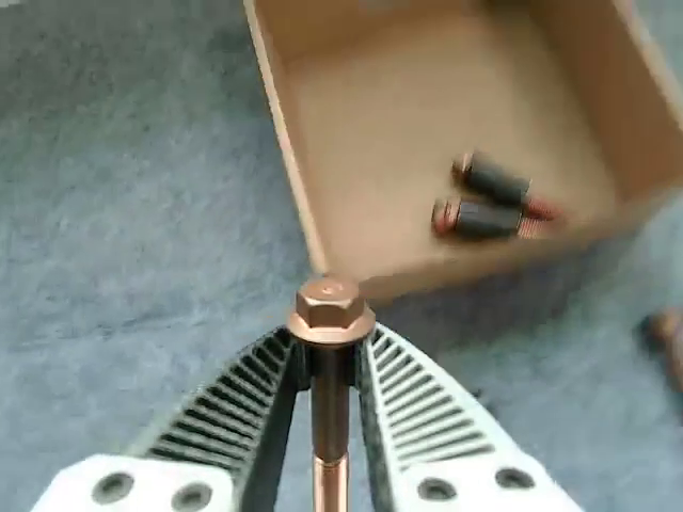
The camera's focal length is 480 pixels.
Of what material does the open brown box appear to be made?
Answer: It appears to be made of cardboard.
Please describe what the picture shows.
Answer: A gripper with ribbed fingers holds a copper-coloured bolt above a blue-grey surface, near an open brown box containing two dark objects with reddish ends.
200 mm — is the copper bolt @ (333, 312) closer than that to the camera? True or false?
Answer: True
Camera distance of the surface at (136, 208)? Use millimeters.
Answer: 309
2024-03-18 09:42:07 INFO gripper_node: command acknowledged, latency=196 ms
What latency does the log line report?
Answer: The log line reports a latency of 196 ms.
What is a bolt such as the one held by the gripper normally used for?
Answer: It is normally used to fasten parts together.
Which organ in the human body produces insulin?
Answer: The pancreas produces insulin.
